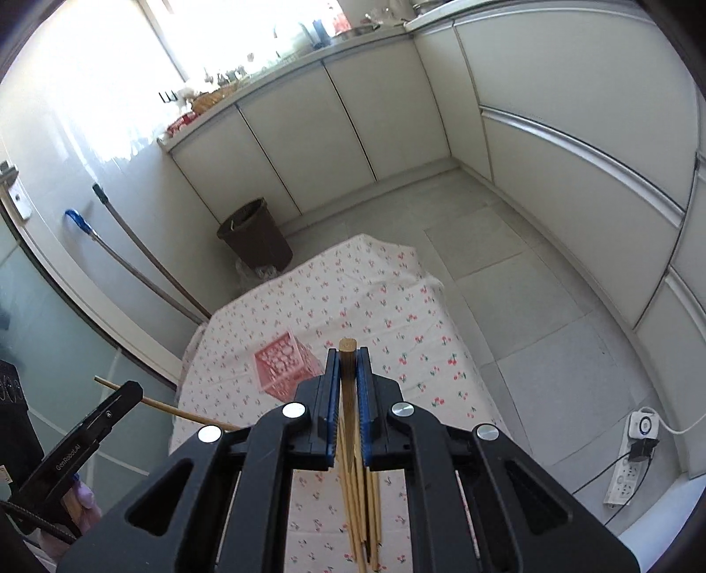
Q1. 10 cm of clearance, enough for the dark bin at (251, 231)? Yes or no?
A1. no

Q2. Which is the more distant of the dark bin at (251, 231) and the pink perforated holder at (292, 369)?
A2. the dark bin

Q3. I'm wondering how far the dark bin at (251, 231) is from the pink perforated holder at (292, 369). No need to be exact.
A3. 81 cm

